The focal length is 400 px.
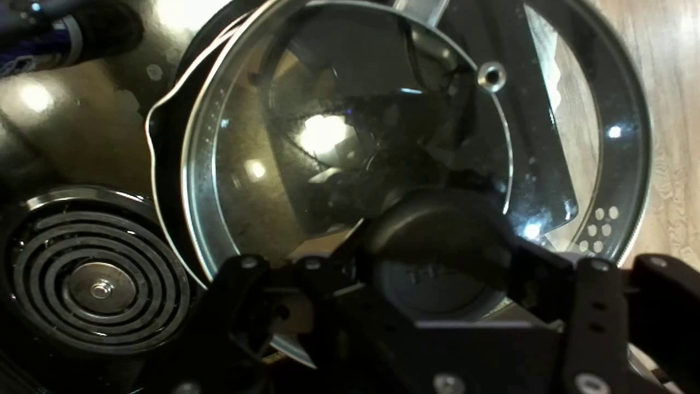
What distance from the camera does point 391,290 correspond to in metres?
0.149

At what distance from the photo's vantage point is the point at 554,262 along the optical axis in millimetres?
126

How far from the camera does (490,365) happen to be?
8.2cm

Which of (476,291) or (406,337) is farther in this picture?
(476,291)

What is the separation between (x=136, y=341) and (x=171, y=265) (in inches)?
3.64

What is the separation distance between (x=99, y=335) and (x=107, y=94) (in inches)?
8.75

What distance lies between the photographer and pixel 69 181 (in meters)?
0.322

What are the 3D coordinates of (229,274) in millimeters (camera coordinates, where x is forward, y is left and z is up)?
(112, 34, -21)

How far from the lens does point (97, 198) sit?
323 mm

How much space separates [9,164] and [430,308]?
345mm

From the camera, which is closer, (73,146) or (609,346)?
(609,346)

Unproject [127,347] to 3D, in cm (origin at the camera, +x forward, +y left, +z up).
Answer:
(37.7, 21.1, -14.0)

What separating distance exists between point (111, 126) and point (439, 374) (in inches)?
12.63

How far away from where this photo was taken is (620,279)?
10.7 centimetres

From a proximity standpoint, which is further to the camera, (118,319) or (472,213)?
(118,319)

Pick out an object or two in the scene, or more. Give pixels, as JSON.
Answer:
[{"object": "pot", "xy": [168, 163]}, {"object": "lid", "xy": [404, 131]}]

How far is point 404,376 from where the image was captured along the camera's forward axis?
0.068 metres

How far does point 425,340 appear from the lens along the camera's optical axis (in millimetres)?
76
